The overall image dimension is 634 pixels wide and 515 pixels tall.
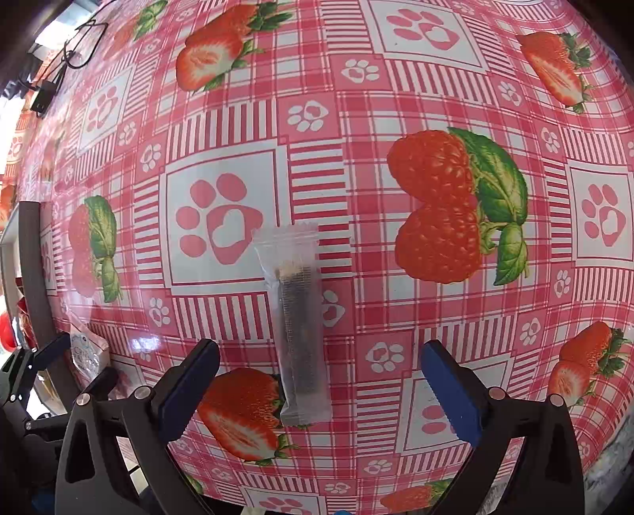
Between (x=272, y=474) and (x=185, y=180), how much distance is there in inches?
10.73

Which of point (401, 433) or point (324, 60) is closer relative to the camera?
point (324, 60)

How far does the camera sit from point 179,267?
0.498ft

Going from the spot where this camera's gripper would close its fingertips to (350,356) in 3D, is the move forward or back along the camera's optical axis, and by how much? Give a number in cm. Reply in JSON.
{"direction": "forward", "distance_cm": 2.3}

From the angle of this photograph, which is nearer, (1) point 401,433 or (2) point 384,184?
(2) point 384,184

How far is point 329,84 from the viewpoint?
12.5 centimetres

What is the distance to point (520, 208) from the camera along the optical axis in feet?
0.406

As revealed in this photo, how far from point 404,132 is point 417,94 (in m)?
0.033

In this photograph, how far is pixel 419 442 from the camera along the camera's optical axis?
158 millimetres

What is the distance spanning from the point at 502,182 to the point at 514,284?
71mm

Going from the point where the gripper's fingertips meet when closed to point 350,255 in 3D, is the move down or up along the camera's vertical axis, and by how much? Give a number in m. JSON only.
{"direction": "up", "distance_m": 0.045}

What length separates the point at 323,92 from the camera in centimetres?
12.6

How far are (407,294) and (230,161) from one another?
0.454 feet

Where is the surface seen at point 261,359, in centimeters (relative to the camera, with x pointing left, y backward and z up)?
(3.9, -15.6, -6.0)

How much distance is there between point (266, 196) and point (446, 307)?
0.132 metres

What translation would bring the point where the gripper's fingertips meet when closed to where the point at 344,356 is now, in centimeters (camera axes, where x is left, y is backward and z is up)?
(-1.5, -2.3, -1.9)

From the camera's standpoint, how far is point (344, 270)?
0.472 feet

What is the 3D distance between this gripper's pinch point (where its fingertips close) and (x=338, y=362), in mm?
36

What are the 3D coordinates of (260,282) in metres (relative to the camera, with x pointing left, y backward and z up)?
(0.036, -0.148, -0.007)

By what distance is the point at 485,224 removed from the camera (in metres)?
0.129

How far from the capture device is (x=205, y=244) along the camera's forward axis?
146mm

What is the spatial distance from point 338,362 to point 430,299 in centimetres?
7.2

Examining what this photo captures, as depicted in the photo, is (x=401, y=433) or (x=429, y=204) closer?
(x=429, y=204)

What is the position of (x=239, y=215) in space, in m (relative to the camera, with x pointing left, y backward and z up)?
(0.049, -0.143, 0.034)

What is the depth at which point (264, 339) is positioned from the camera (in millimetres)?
153
